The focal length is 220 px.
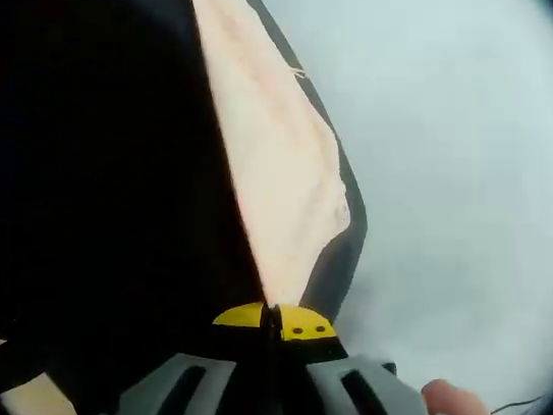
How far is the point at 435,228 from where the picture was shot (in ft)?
1.639

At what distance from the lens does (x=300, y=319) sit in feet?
0.303

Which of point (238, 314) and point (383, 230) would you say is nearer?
point (238, 314)

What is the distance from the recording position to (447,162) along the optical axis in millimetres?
445

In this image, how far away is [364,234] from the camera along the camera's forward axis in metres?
0.510

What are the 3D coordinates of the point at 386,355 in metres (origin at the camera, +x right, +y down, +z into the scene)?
(0.450, 0.607, 0.637)

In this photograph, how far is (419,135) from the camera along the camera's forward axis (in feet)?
1.554

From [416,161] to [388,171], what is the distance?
0.089 m

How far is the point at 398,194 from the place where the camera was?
54.2 centimetres

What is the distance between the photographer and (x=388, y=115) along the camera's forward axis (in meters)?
0.505

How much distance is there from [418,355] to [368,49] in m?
1.113

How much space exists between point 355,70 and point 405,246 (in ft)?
1.790

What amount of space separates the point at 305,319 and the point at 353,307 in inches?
28.32

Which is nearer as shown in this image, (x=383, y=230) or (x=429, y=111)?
(x=429, y=111)

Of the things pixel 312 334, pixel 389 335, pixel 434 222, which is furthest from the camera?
pixel 389 335

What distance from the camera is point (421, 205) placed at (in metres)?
0.512

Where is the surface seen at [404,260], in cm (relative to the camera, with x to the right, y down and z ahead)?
(39.6, 16.5, 56.4)

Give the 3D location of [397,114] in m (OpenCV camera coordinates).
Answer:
(0.339, -0.258, 0.490)

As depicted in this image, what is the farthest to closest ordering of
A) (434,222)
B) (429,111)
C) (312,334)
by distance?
(434,222) → (429,111) → (312,334)

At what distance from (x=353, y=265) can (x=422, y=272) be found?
1.193 ft

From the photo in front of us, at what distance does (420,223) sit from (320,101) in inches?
18.28

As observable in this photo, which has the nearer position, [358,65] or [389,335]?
[358,65]

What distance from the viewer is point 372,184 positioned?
576 mm
